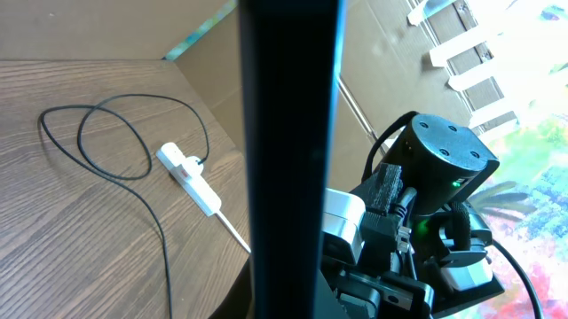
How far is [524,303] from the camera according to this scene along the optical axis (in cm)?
114.2

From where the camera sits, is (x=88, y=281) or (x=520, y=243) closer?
(x=88, y=281)

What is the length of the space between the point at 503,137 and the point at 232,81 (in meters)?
0.941

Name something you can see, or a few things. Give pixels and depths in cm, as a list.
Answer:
- phone (288, 151): 4.8 cm
- socket (189, 177): 67.1 cm

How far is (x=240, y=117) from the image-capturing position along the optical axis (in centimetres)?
103.5

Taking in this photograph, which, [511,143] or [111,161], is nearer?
[111,161]

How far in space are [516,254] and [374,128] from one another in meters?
0.747

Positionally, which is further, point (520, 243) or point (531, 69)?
point (520, 243)

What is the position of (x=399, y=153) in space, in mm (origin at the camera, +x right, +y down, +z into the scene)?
(78, -4, 196)

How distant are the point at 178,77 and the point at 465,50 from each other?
0.926 metres

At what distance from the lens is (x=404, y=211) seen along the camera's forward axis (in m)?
0.173

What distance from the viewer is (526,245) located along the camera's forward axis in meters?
1.068

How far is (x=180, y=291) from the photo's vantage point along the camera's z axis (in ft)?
1.761

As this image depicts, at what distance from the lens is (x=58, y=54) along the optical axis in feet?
1.854

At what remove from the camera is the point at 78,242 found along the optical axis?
0.431 meters

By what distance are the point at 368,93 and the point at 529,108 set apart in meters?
0.514

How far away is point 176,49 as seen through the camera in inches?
36.80

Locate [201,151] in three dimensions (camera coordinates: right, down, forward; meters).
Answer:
(-0.246, -0.026, 0.846)
